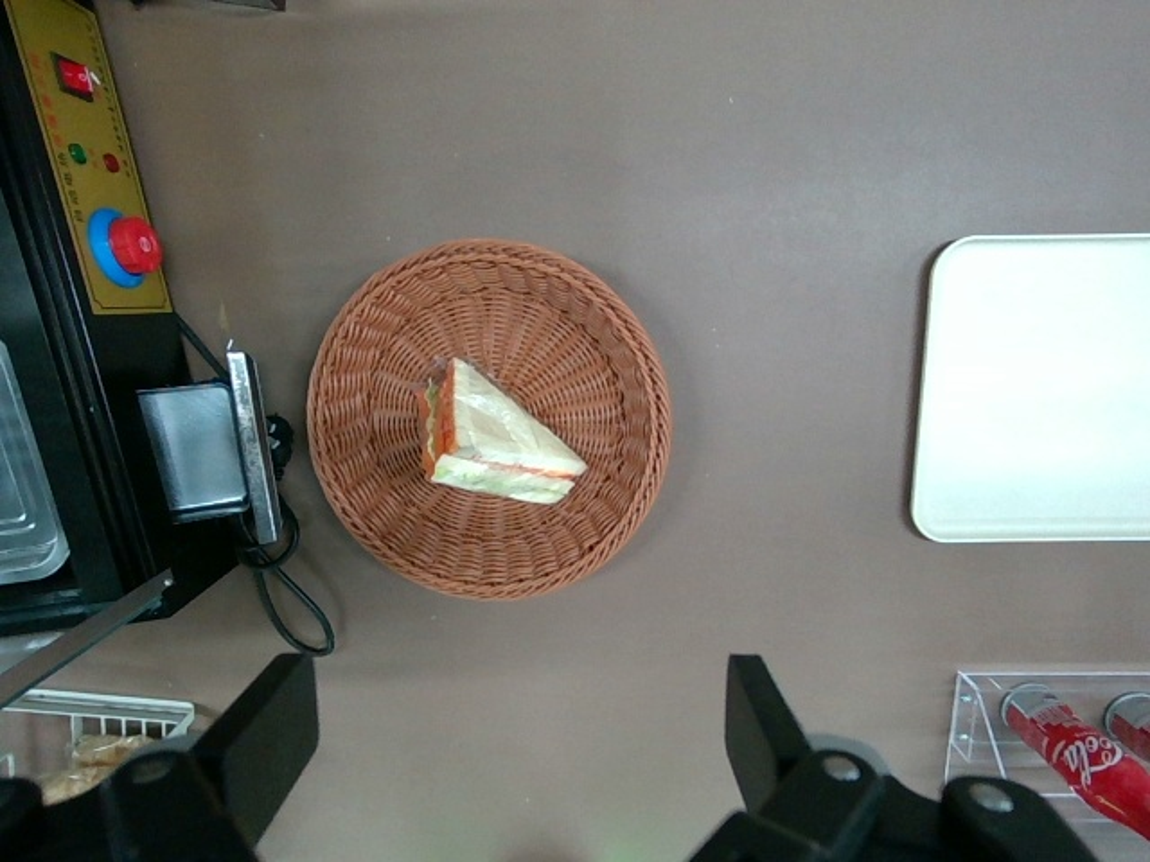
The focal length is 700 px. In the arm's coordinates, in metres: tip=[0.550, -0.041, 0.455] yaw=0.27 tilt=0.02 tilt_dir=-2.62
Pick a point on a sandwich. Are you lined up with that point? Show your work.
Sandwich: pixel (486, 448)
Going straight down, the gripper lands at: (575, 413)
Gap right in the picture ~ -0.061 m
Gap up in the picture ~ -0.010 m
Picture right, in the arm's axes = (cos(yaw), sin(yaw)) = (cos(0.27), sin(0.27)) = (0.964, 0.267)
Picture up, in the arm's axes = (-sin(yaw), cos(yaw)) = (-0.267, 0.964)
Move = gap right * picture right + gap up * picture up = -0.061 * (0.964, 0.267) + (-0.010) * (-0.267, 0.964) = (-0.056, -0.026) m
Goal = tip + move = (0.550, -0.041) + (-0.056, -0.026) = (0.494, -0.067) m
Distance to move = sqrt((-0.056)**2 + (-0.026)**2) = 0.062 m
Lined up (within 0.02 m)? 0.062 >= 0.02, so no
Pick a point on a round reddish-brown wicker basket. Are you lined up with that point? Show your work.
Round reddish-brown wicker basket: pixel (516, 309)
Going straight down, the gripper lands at: (575, 413)
Gap right in the picture ~ -0.047 m
Gap up in the picture ~ 0.088 m
Picture right, in the arm's axes = (cos(yaw), sin(yaw)) = (cos(0.27), sin(0.27)) = (0.964, 0.267)
Picture up, in the arm's axes = (-sin(yaw), cos(yaw)) = (-0.267, 0.964)
Move = gap right * picture right + gap up * picture up = -0.047 * (0.964, 0.267) + 0.088 * (-0.267, 0.964) = (-0.069, 0.072) m
Goal = tip + move = (0.550, -0.041) + (-0.069, 0.072) = (0.481, 0.031) m
Distance to move = sqrt((-0.069)**2 + 0.072**2) = 0.100 m
Lined up (within 0.02 m)? 0.100 >= 0.02, so no
